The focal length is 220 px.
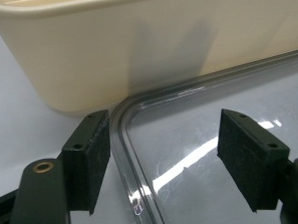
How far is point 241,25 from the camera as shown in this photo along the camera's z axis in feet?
0.452

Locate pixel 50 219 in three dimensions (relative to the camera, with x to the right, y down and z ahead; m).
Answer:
(-0.021, 0.023, 0.045)

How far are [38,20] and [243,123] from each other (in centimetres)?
8.9

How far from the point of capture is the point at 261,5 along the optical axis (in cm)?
13.1

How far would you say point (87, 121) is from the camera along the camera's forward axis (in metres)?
0.085

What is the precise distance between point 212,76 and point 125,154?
91 mm

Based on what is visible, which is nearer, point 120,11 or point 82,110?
point 120,11

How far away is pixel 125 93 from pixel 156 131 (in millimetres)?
33

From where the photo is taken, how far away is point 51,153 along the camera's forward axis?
0.128 meters

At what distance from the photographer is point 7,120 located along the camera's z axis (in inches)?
5.48

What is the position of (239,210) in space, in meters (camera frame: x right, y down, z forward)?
(0.048, 0.053, 0.117)

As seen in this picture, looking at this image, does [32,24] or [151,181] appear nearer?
[32,24]

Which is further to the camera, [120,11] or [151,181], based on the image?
[151,181]

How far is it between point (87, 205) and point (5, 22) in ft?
0.252

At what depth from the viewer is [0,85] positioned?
0.156 meters

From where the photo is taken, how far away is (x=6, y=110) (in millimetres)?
144

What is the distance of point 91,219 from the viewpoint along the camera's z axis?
0.109 meters
